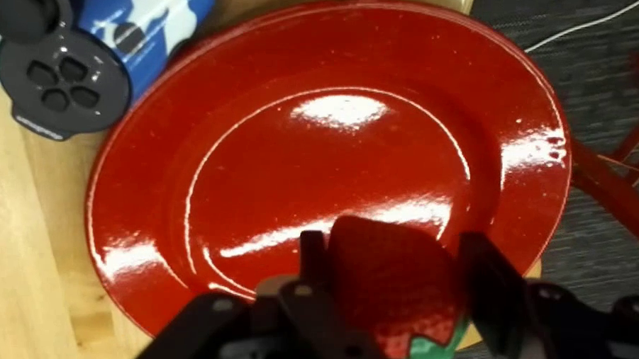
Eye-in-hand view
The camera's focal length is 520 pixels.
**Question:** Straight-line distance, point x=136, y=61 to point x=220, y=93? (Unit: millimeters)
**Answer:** about 45mm

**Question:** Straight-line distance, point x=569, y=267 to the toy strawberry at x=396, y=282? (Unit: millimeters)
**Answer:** about 2037mm

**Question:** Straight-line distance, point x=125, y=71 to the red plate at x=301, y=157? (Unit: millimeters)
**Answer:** about 106mm

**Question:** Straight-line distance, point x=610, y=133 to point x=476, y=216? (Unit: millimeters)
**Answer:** about 1487mm

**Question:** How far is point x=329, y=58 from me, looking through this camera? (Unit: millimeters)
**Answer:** about 231mm

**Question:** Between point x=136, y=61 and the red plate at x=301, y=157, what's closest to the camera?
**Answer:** point x=136, y=61

